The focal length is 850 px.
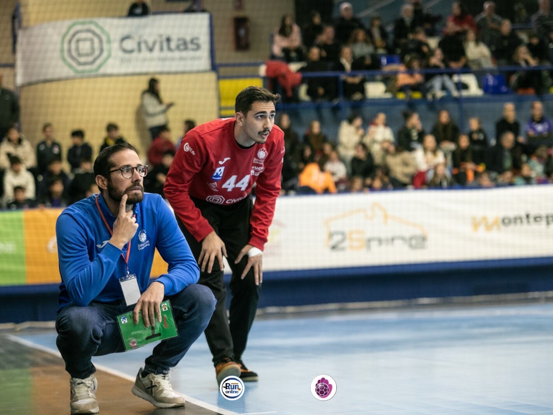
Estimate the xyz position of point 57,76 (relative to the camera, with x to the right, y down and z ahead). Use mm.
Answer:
(-3805, -2272, 14807)

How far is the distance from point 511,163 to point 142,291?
10880 millimetres

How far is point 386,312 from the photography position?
1093cm

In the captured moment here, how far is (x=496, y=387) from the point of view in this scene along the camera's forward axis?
513 centimetres

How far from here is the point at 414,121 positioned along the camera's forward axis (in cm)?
1490

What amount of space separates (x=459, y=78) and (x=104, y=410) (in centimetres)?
1286

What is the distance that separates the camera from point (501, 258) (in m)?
12.1

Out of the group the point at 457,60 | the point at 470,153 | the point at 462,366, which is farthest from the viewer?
the point at 457,60

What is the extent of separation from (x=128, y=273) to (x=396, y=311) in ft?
22.7

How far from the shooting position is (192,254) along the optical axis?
4.87 metres

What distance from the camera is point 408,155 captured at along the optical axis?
46.3ft

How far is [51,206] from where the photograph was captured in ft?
38.2

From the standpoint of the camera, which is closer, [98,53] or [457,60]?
[98,53]

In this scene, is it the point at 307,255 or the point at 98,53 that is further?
the point at 98,53

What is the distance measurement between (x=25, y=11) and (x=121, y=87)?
218cm

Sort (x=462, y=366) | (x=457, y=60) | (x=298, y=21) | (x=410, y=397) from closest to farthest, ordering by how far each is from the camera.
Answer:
(x=410, y=397)
(x=462, y=366)
(x=457, y=60)
(x=298, y=21)

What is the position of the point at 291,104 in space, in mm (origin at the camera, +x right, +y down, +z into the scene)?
(279, -1899, 15640)

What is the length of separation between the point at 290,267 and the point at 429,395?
6753mm

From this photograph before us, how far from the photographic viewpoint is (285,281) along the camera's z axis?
11.9m

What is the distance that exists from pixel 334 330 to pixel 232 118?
405cm

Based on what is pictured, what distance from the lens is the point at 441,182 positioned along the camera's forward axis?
13014 millimetres

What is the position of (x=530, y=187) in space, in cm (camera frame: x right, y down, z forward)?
(361, -28, 1209)
